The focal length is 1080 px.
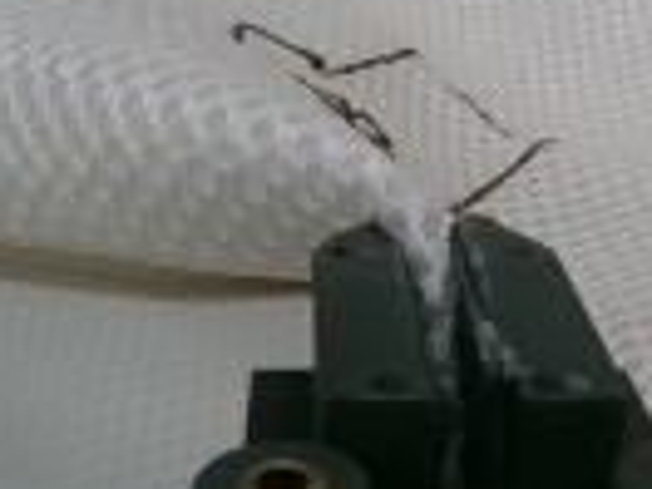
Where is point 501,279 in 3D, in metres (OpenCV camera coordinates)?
(0.016, 0.003, 0.098)

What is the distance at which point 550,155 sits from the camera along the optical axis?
206 millimetres

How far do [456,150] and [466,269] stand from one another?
0.345 ft

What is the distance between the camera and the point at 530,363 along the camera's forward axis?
0.270ft

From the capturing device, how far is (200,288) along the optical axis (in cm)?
15.2

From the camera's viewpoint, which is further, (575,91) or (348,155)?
(575,91)

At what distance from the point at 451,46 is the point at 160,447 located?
0.388ft

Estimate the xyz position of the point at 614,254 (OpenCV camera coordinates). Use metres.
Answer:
(0.048, 0.002, 0.176)

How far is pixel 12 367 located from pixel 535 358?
10.4 centimetres

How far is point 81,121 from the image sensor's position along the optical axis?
14.2 centimetres

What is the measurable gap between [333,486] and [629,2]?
18.8 cm

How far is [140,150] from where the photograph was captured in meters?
0.139

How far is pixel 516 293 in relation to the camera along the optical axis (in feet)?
0.310

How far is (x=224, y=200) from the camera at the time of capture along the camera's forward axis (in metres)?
0.135

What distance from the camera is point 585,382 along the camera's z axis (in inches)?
3.14

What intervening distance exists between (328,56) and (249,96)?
9.1cm

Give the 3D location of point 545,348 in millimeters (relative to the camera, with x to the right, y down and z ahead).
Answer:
(18, 8, 85)

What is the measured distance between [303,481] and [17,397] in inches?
4.00

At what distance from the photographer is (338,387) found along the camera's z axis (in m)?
0.080
